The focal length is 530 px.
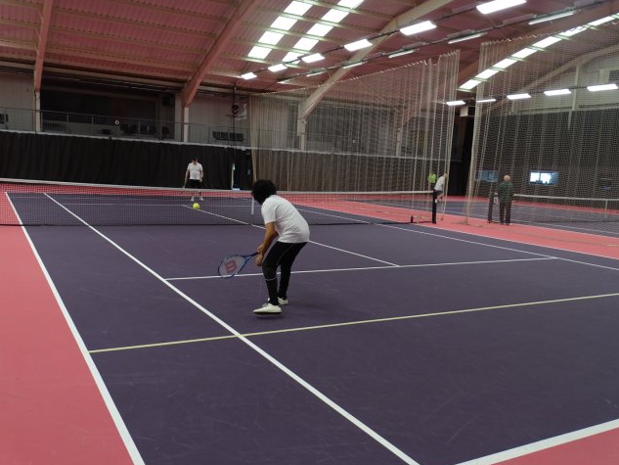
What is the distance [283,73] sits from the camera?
2822cm

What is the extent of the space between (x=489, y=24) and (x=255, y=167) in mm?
12553

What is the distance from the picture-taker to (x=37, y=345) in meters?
4.30

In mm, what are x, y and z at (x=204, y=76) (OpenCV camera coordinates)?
(-5151, -7655, 26178)

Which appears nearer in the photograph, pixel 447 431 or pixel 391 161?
pixel 447 431

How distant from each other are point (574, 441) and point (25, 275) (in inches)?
246

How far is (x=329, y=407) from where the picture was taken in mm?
3417

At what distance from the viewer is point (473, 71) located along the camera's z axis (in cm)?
2822

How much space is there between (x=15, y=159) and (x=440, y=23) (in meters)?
19.3

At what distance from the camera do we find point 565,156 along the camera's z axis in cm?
2658

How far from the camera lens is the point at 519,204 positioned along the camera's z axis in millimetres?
25348

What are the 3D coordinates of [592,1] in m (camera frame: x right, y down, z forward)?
(7.98, -6.52, 14.99)

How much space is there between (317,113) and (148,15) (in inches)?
348

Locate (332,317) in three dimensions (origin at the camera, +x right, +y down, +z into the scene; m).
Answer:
(0.24, 0.88, 5.52)

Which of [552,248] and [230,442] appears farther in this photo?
[552,248]

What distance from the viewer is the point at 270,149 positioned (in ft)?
85.4

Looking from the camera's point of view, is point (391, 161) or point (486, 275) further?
point (391, 161)

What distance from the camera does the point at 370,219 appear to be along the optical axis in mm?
16605

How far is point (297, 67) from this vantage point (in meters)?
26.2

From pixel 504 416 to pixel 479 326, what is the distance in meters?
2.10

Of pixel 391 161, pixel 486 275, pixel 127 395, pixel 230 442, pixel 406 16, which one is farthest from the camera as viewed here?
pixel 406 16

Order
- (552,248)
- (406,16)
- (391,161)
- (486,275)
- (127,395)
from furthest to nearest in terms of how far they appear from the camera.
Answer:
(406,16) → (391,161) → (552,248) → (486,275) → (127,395)

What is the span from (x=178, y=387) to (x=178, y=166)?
24.2 metres
